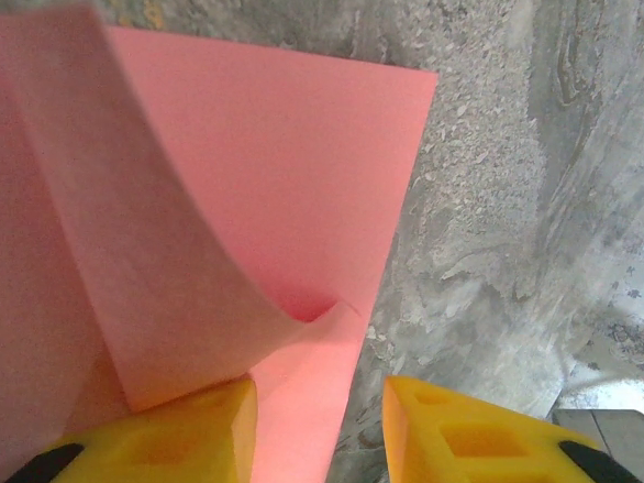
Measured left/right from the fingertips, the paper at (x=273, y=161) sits 0.7 cm left.
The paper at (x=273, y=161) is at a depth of 7.1 cm.
